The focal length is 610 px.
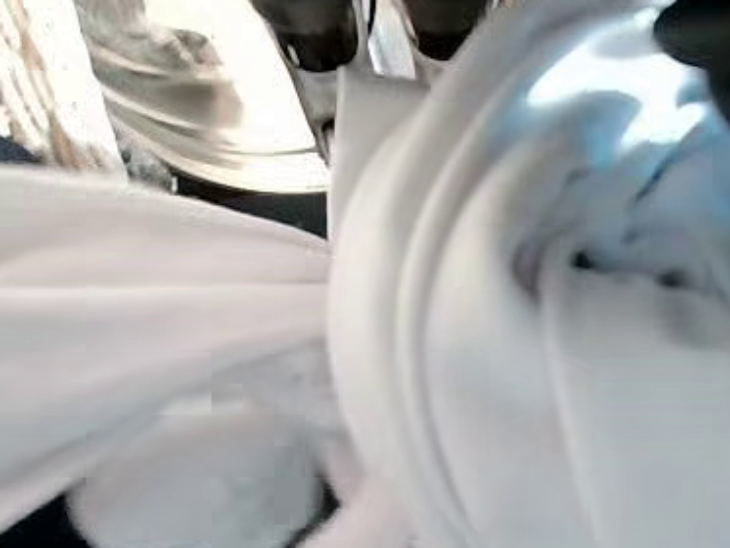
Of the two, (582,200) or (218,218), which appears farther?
(218,218)

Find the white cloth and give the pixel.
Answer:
(619, 441)

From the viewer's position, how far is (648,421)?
2.83 inches

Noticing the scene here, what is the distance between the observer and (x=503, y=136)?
0.086 metres

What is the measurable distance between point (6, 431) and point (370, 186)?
86 mm

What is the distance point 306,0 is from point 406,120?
20 millimetres

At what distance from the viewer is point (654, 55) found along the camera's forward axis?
84mm

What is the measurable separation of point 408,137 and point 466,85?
1.1 centimetres

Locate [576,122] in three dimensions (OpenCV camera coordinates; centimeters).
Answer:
(3.0, -2.1, 8.6)

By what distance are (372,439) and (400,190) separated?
3.5cm

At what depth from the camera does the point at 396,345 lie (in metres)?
0.083

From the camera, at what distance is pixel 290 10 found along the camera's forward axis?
0.307ft

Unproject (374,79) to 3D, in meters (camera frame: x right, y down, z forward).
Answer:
(0.002, -0.031, 0.106)

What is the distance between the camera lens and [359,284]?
0.285 feet

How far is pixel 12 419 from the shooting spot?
12.4 cm

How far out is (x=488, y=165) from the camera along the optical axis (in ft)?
0.278

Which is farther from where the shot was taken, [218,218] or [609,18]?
[218,218]
